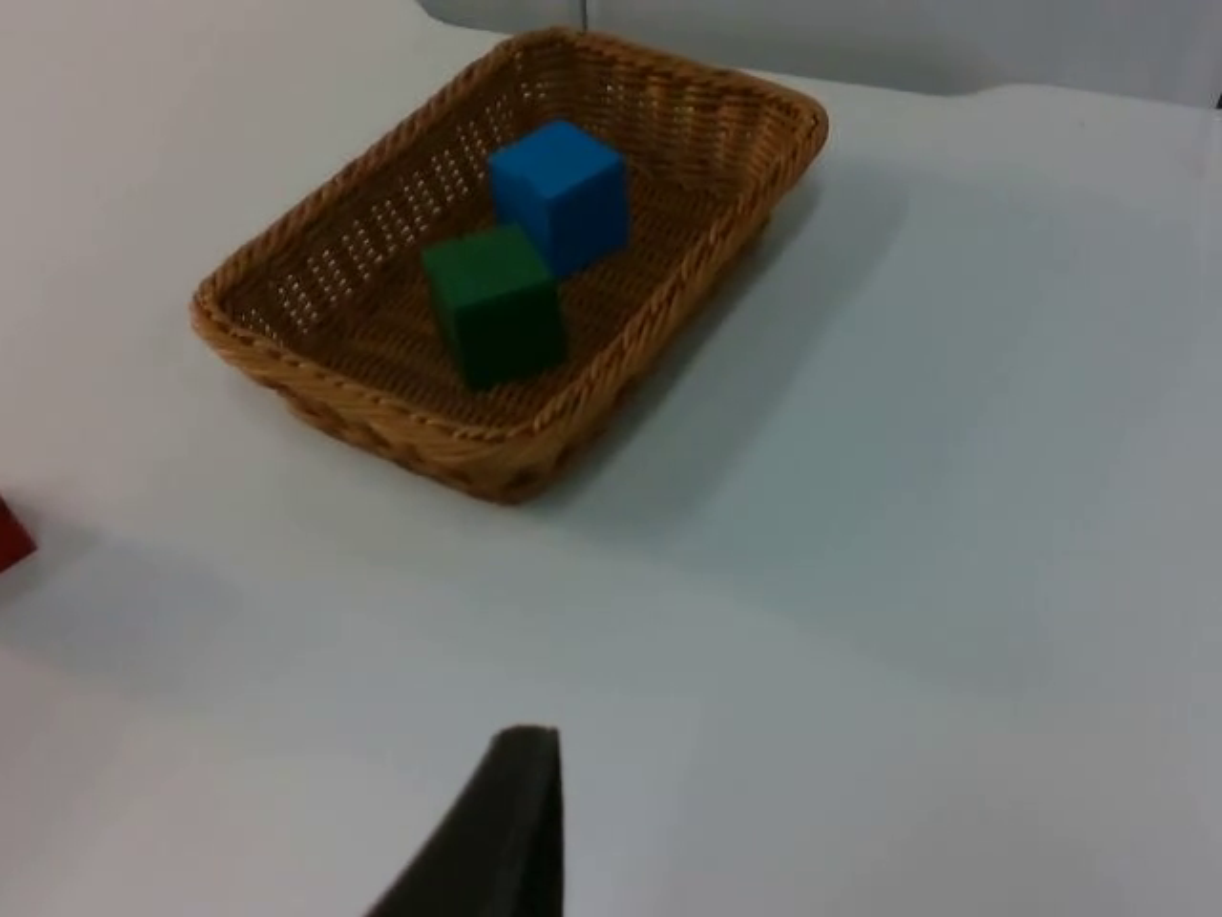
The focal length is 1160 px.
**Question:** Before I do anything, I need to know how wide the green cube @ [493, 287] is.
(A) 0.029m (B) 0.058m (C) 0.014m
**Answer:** B

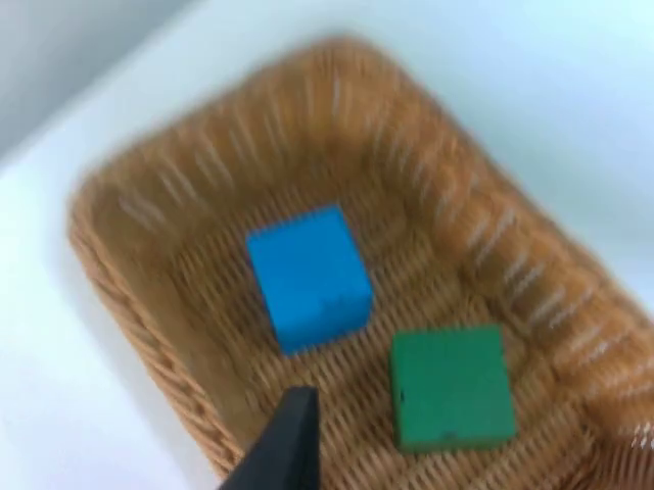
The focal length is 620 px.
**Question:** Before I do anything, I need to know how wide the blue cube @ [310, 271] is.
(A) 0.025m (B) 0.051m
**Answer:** B

